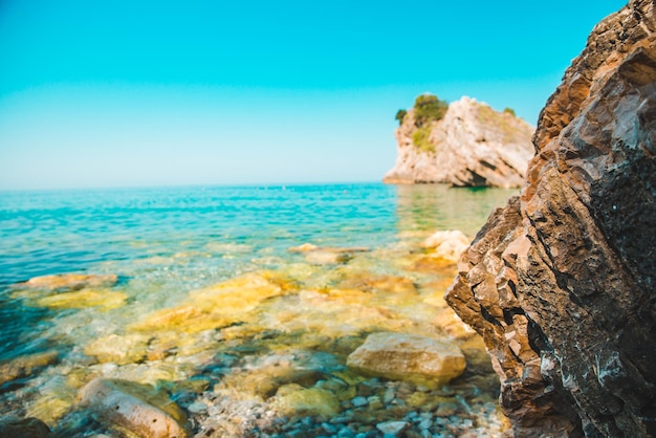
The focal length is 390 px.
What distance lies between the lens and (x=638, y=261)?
7.51ft

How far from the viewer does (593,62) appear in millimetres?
3564

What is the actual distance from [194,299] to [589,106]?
10.6m

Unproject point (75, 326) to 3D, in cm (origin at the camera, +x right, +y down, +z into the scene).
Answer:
(-611, 260, 938)

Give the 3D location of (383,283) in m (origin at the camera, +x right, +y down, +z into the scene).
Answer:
(1.76, 2.06, 12.38)

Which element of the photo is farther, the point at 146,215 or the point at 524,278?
the point at 146,215

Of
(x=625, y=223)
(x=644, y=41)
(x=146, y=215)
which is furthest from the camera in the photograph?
(x=146, y=215)

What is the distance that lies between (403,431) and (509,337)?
198 centimetres

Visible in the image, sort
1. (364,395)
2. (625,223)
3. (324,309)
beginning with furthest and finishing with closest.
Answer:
(324,309) > (364,395) > (625,223)

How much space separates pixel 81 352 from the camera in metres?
7.87

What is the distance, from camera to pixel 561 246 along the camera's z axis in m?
2.94

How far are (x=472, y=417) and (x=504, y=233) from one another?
8.61 feet

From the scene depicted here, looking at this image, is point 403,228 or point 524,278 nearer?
point 524,278

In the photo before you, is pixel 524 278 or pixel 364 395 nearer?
pixel 524 278

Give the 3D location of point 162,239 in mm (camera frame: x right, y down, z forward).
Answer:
(-10486, 1298, 24562)

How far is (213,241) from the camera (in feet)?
75.1

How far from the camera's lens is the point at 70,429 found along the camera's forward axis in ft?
17.0

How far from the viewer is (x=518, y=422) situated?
3.94 m

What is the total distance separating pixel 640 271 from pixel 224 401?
17.8 ft

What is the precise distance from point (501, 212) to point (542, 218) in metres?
2.01

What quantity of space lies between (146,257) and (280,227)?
38.9ft

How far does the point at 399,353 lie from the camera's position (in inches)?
259

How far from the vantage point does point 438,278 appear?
42.4 feet
